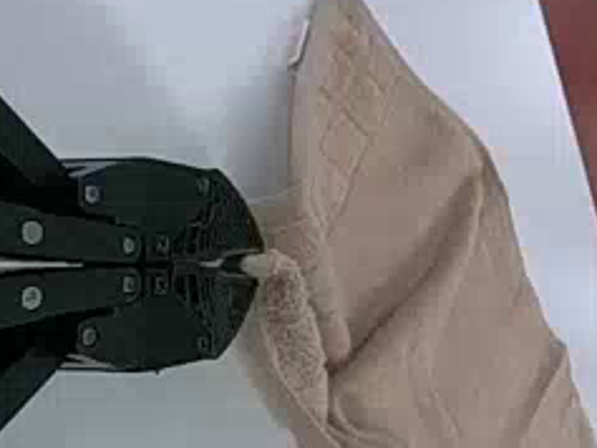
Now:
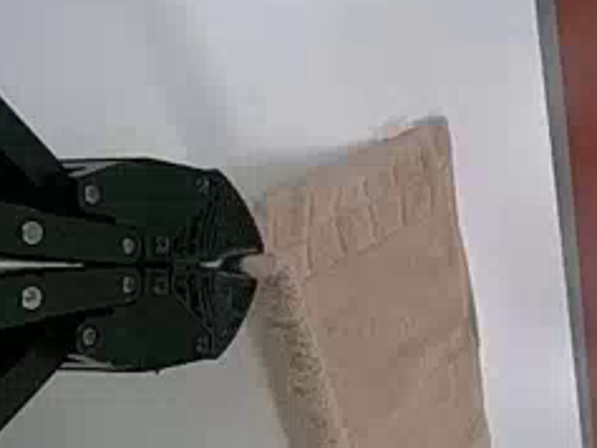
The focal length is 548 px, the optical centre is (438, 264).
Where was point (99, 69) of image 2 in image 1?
out of view
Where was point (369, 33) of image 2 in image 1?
out of view
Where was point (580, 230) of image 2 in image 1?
hidden
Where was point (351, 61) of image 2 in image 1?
out of view
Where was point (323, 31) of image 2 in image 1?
out of view
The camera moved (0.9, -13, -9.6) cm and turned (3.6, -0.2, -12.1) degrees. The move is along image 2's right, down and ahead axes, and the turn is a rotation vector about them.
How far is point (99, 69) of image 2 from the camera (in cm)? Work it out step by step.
In image 1: out of view, so can't triangulate
Depth ≈ 24.5 cm
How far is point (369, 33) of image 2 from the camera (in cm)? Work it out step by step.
In image 1: out of view, so can't triangulate
Depth ≈ 35.9 cm
